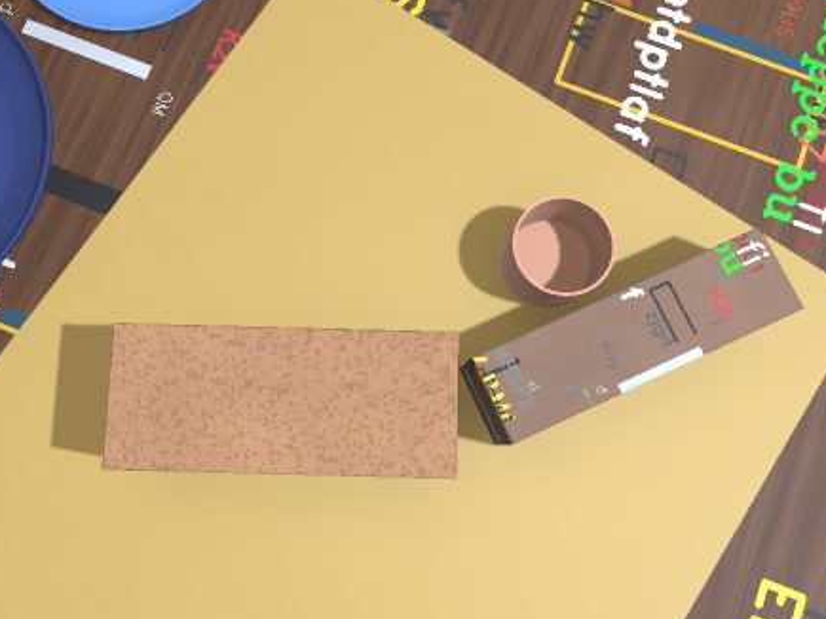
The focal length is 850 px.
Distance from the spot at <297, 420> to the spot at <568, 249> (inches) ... 8
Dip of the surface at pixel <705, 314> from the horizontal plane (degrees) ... 0
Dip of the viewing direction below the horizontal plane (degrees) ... 80
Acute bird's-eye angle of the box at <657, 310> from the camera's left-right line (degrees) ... 25
